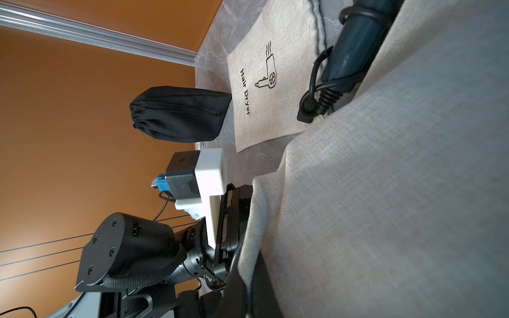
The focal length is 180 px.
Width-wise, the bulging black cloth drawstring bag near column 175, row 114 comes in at 0.126 m.
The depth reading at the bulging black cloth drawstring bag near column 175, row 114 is 0.397 m.
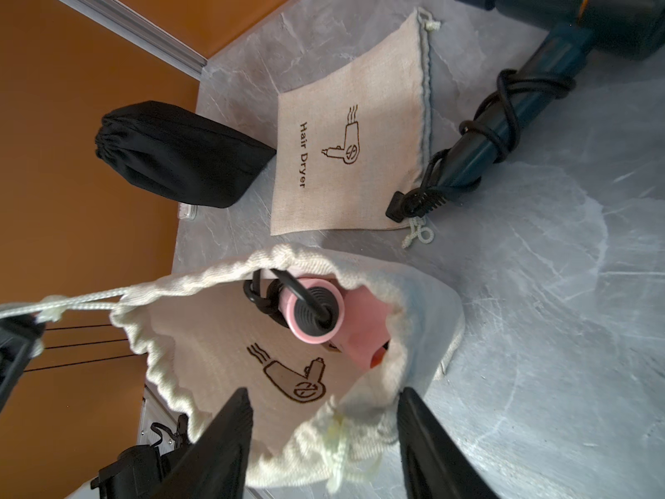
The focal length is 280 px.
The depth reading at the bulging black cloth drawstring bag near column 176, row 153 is 0.379 m.
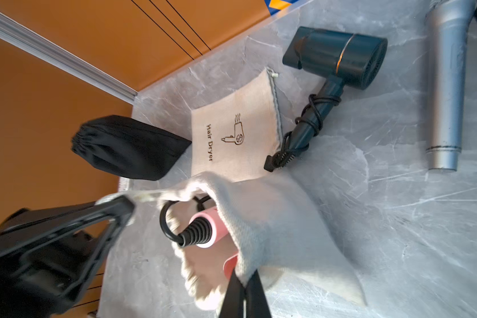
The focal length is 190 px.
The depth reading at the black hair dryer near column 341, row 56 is 0.286 m.
